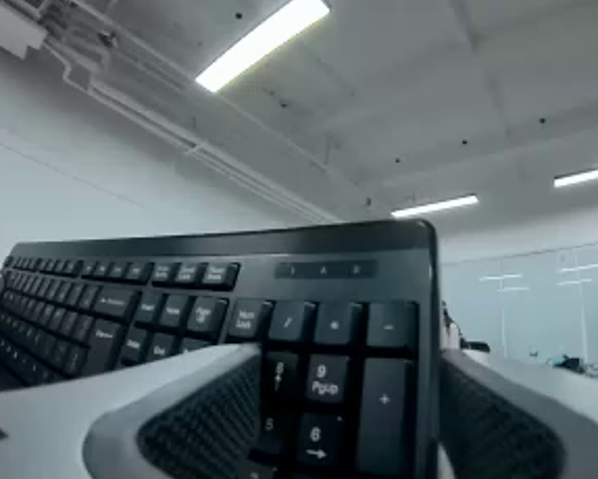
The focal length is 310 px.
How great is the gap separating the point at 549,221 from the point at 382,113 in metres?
2.929

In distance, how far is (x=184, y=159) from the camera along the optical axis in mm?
3480

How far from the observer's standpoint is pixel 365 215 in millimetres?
5536

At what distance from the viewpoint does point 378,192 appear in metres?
5.232

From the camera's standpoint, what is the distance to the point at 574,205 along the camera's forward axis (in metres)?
3.485

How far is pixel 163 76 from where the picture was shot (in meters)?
2.716

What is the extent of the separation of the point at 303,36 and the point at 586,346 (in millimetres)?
4926

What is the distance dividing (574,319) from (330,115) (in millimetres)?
4130

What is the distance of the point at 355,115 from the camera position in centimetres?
344.3

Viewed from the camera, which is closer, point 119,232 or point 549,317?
point 119,232

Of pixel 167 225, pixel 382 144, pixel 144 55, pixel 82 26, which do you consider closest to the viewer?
pixel 82 26

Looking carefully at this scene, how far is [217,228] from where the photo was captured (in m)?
3.709

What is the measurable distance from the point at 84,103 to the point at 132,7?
1035 mm

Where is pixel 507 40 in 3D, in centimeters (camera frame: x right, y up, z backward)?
(190.5, 182.6, -216.8)

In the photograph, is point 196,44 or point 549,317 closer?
point 196,44

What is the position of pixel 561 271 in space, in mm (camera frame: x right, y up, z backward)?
(3520, -547, -3433)

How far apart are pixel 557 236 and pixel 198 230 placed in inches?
186.42

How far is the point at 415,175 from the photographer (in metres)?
4.362

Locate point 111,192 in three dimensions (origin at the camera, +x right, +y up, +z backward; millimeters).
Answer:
(-1809, 407, -2837)

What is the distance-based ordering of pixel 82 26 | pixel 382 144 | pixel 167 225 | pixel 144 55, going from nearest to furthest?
pixel 82 26 < pixel 144 55 < pixel 167 225 < pixel 382 144

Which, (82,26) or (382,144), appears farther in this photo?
(382,144)

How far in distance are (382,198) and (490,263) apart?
2.152m

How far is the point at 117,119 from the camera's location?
9.651 ft
